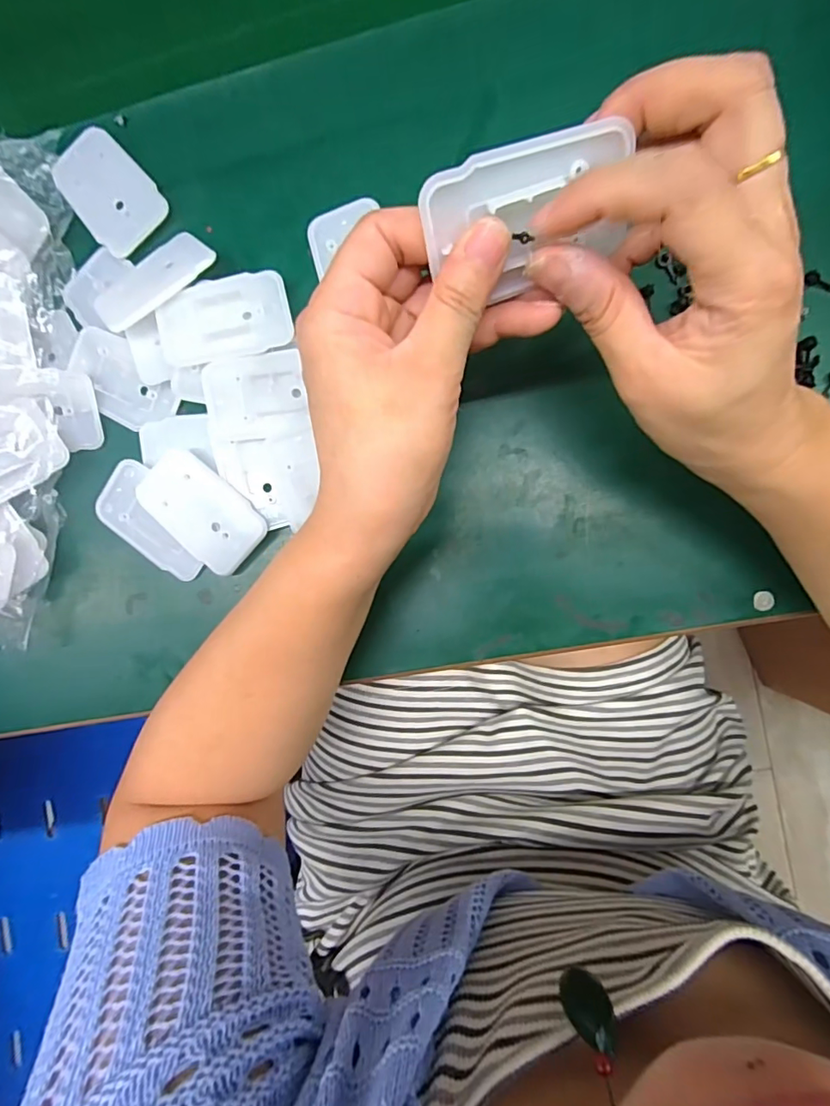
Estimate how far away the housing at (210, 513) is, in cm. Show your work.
Endpoints: (151, 468), (249, 555)
Actual span: about 7.3 cm
Apparent span = sqrt((249 - 151)^2 + (555 - 468)^2) = 131 px
Focal length: about 510 px
Distance = focal length * actual span / apparent span = 510 * 7.3 / 131 = 28.4 cm
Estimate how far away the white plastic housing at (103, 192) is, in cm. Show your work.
Endpoints: (66, 149), (149, 236)
Actual span: about 6.9 cm
Apparent span = sqrt((149 - 66)^2 + (236 - 149)^2) = 120 px
Distance = focal length * actual span / apparent span = 510 * 6.9 / 120 = 29.3 cm
